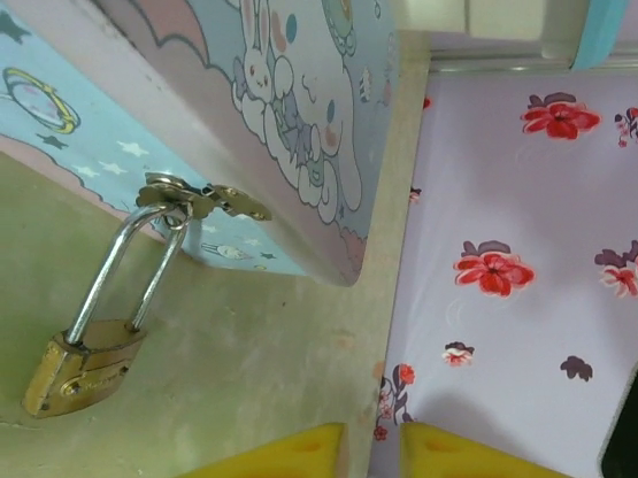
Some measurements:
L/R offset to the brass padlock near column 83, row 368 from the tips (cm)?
Left by 8.5 cm
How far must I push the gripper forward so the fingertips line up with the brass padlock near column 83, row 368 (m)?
0.031 m
